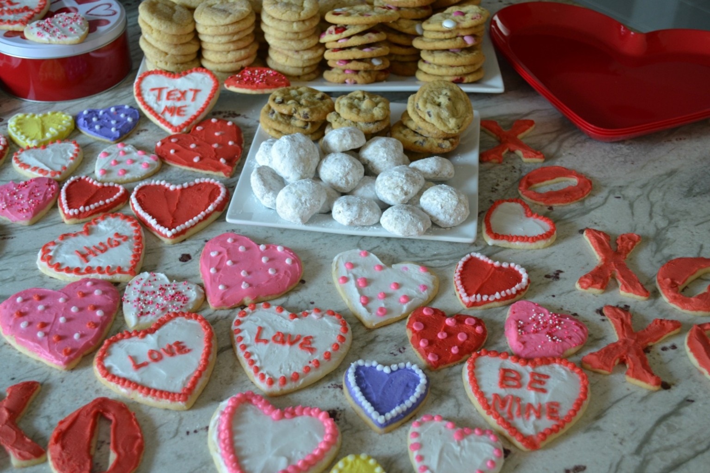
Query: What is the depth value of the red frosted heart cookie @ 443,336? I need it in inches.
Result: Seen from the camera, the red frosted heart cookie @ 443,336 lies at a depth of 29.2 inches.
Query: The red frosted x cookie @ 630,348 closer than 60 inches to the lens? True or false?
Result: true
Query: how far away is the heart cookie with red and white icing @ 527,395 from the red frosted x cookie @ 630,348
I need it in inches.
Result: From the red frosted x cookie @ 630,348 to the heart cookie with red and white icing @ 527,395 it is 3.7 inches.
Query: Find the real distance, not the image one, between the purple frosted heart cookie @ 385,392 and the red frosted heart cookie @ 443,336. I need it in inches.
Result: The estimated distance from the red frosted heart cookie @ 443,336 to the purple frosted heart cookie @ 385,392 is 2.7 inches.
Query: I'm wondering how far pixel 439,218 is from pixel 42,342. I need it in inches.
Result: The distance from pixel 42,342 to pixel 439,218 is 12.7 inches.
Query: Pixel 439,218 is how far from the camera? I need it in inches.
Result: In camera coordinates, pixel 439,218 has a depth of 31.8 inches.
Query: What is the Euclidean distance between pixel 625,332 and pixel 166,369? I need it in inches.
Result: In the real scene, pixel 625,332 and pixel 166,369 are separated by 13.5 inches, point to point.
